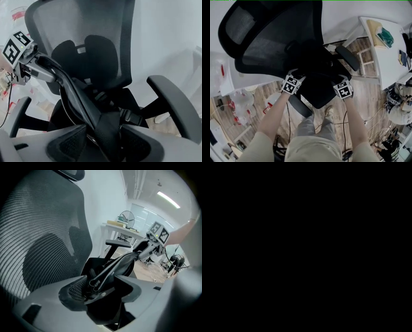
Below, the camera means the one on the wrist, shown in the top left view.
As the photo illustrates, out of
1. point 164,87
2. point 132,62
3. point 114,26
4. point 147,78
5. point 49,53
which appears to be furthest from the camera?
point 132,62

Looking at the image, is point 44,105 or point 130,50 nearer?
point 130,50

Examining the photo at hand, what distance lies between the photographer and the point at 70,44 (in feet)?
0.997

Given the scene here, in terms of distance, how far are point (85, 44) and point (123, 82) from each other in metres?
0.274

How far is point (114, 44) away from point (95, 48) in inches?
3.26

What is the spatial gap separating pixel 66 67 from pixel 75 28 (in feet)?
0.606

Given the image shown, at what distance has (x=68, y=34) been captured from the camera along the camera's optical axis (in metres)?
0.284

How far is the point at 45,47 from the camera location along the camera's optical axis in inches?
11.88

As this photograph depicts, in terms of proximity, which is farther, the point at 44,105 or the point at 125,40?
the point at 44,105

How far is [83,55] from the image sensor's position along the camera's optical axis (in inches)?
12.80

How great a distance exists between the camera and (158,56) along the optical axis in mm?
338

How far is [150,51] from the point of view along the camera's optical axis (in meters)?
0.346

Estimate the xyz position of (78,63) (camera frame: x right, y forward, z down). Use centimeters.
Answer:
(-11.1, 34.0, -8.6)

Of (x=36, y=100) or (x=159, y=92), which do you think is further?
(x=36, y=100)

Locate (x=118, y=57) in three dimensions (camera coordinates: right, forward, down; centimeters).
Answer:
(8.1, 32.4, -10.9)

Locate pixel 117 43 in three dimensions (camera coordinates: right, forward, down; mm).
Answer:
(70, 298, -168)

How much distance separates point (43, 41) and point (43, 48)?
0.038 m

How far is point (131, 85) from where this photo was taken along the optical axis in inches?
20.27

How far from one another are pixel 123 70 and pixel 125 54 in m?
0.079

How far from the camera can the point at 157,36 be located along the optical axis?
286 millimetres

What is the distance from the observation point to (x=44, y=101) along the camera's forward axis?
97.2 cm

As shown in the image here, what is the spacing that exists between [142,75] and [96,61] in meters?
0.329

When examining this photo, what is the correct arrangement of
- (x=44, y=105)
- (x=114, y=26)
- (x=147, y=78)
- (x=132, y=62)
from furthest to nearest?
(x=44, y=105)
(x=132, y=62)
(x=114, y=26)
(x=147, y=78)
